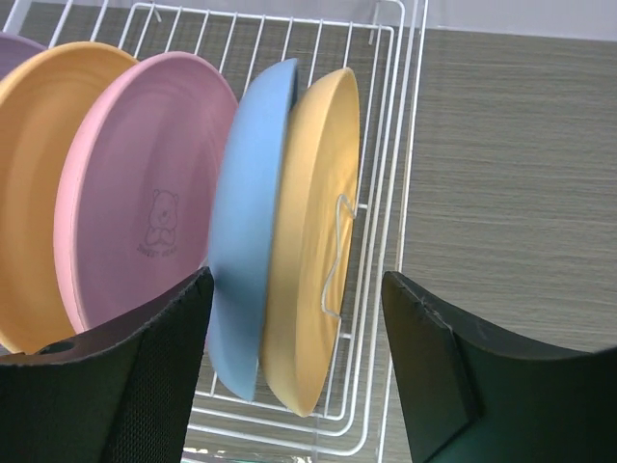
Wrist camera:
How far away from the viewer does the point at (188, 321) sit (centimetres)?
11.7 cm, roughly.
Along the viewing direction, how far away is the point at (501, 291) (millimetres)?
About 324 mm.
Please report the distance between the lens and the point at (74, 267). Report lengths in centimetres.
The depth is 15.1 cm.
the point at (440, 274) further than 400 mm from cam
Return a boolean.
False
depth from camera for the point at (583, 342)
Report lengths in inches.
It's about 12.2 in away.
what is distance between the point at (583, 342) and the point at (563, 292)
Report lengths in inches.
The distance is about 1.7 in.
